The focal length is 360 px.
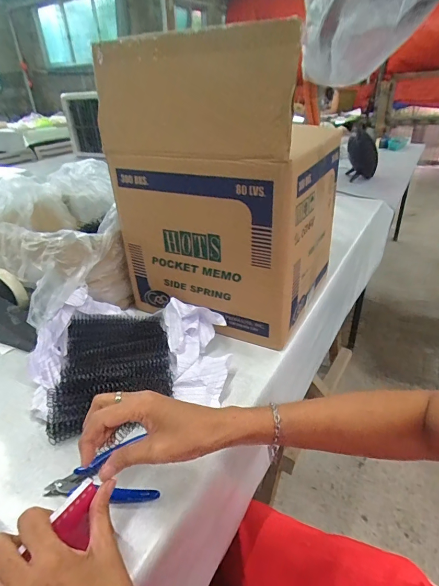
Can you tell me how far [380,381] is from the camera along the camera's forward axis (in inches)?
59.67

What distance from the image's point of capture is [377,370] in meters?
1.55

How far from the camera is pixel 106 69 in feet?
1.56

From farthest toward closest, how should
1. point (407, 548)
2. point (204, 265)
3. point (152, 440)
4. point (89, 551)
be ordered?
point (407, 548) → point (204, 265) → point (152, 440) → point (89, 551)

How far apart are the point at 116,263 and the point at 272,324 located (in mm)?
285

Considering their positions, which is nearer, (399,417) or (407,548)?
(399,417)

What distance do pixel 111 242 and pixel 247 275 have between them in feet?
0.77

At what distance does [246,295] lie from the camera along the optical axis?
54.2cm

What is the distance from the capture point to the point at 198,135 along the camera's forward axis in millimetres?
460

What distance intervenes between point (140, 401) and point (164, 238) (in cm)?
29.4

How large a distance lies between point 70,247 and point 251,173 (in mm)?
289

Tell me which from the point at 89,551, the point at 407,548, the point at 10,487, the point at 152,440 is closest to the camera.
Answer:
the point at 89,551

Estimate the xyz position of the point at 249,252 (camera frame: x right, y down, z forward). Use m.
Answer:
(0.042, -0.056, 0.499)

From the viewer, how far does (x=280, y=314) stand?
539mm

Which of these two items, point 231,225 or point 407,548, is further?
point 407,548

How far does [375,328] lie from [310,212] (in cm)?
143.1

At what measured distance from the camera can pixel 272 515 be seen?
575mm

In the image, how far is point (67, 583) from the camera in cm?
24.8

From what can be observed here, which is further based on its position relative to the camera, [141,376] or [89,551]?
[141,376]

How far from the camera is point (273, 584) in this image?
47.3 centimetres

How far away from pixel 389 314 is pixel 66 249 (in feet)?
5.65

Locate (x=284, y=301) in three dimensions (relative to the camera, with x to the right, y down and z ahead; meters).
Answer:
(0.096, 0.012, 0.529)

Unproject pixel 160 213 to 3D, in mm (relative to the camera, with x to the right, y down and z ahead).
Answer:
(-89, -119, 539)
